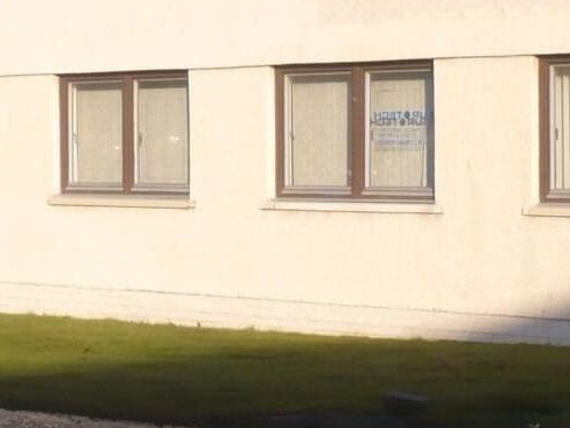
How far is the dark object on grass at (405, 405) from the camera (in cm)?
1202.3
